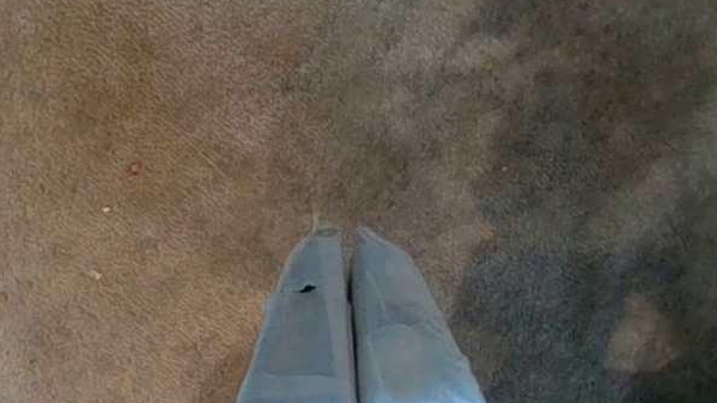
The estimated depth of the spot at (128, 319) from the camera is 0.473 meters.
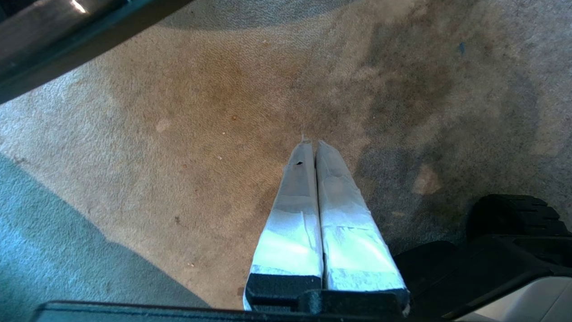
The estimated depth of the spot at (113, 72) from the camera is 0.460 meters.
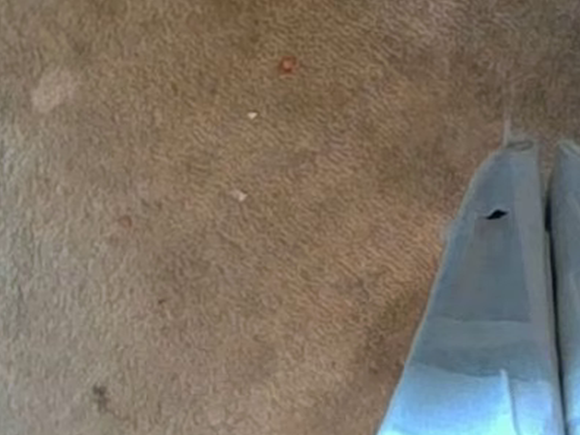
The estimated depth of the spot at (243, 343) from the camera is 0.517 meters.
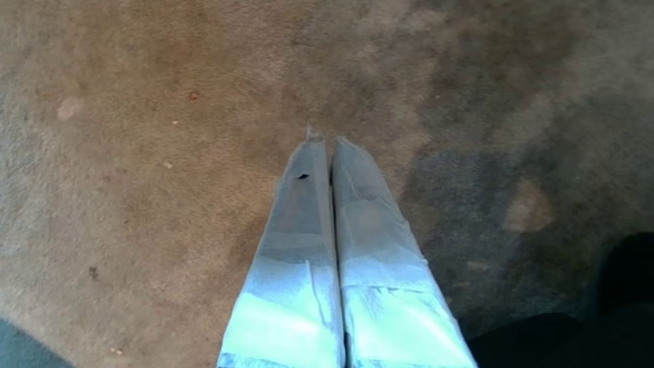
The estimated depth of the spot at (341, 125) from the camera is 0.473 meters.
